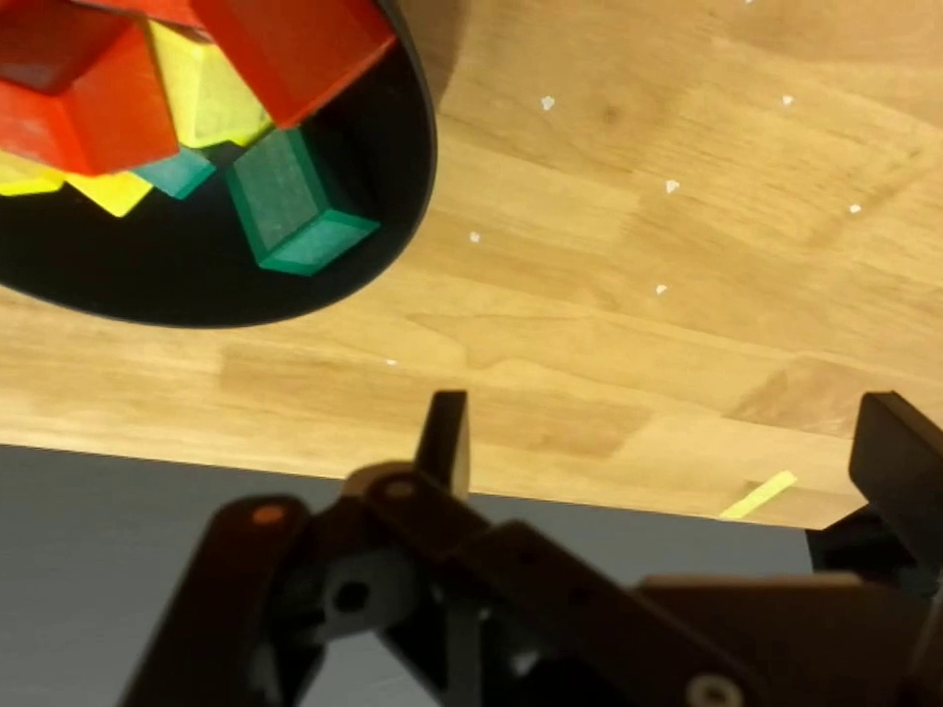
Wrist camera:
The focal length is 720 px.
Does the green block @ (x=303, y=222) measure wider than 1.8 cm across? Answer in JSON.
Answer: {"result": true}
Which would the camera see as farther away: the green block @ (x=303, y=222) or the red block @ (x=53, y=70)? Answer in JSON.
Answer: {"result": "green block"}
